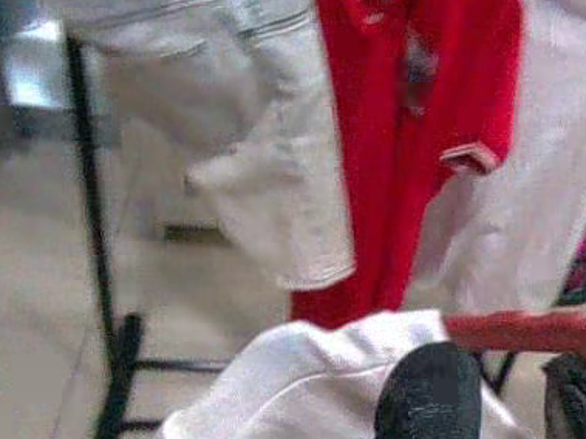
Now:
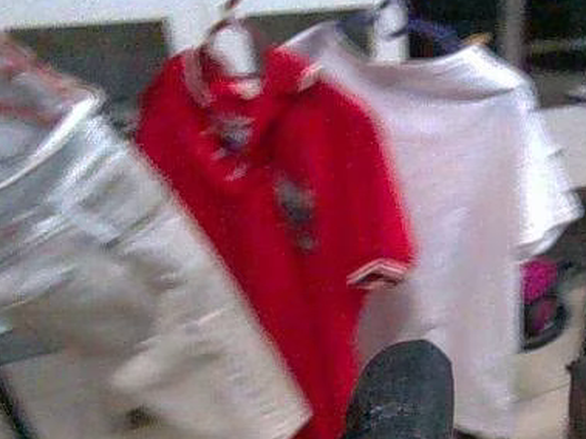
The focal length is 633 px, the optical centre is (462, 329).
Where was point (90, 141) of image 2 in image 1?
out of view
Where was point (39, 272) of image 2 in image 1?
[173, 35]
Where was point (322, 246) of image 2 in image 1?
[427, 115]
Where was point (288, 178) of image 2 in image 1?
[418, 39]
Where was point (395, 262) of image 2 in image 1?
[490, 152]
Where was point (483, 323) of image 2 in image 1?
[539, 248]
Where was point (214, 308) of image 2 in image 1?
[312, 133]
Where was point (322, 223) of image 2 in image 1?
[435, 92]
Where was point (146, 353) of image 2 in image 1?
[232, 155]
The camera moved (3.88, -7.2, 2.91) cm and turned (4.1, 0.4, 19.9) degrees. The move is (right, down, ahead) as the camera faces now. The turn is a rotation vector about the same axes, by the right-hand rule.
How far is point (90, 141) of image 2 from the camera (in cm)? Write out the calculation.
Match in image 1: out of view, so can't triangulate
Depth ≈ 52.8 cm
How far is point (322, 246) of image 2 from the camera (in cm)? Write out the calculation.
Match in image 1: (427, 115)
Lens distortion: small
Without the rotation = (427, 115) rotated by (-4.1, -0.4, -19.9) degrees = (362, 188)
Parallax in y = 188 − 246 = -58 px
Pixels from centre = 188 − 329 = -141 px
Depth = (focal length × move down − pixels from centre × move ahead) ÷ parallax = (633 × (-7.2) − (-141) × 2.91) ÷ (-58) = (-4557.6 − (-410.31)) ÷ (-58) = -4147.29 ÷ (-58) = 71.5 cm
